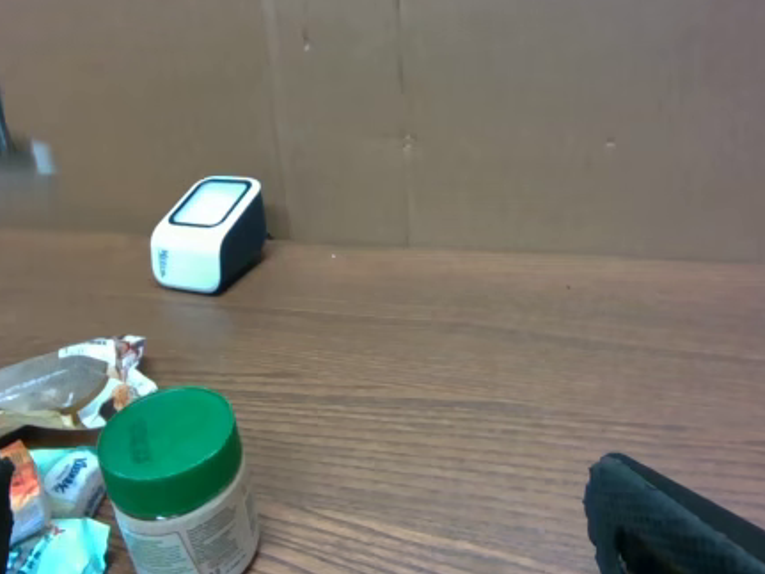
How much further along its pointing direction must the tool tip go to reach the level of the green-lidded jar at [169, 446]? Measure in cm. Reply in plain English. For the fingertips to be even with the green-lidded jar at [169, 446], the arm must advance 13.4 centimeters.
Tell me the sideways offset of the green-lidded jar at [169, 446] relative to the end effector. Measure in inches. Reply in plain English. To be in line with the green-lidded jar at [169, 446], the fingertips should slide 2.6 inches to the left.
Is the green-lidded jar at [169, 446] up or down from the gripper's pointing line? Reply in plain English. In the tool frame, pointing straight at the green-lidded jar at [169, 446] requires the gripper to move down.
